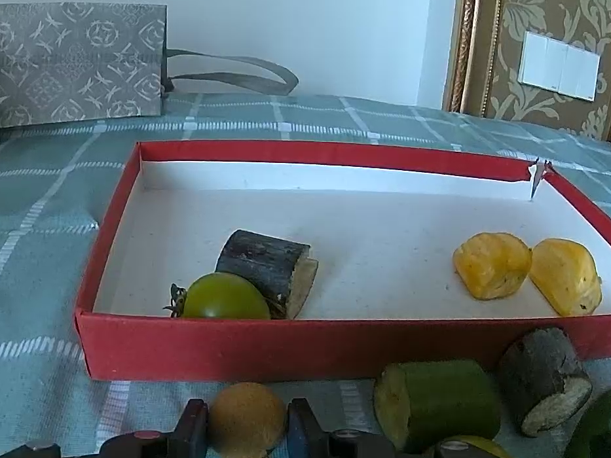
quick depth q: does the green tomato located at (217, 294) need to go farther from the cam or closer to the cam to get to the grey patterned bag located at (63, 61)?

Farther.

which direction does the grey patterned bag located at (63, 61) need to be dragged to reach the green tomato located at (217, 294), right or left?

Right.

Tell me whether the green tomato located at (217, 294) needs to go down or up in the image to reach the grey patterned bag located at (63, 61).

Up.

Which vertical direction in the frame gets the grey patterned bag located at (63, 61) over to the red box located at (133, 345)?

Down.

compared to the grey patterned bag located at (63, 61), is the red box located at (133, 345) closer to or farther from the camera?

Closer.

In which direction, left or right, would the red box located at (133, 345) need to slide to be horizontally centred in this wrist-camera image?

Right.

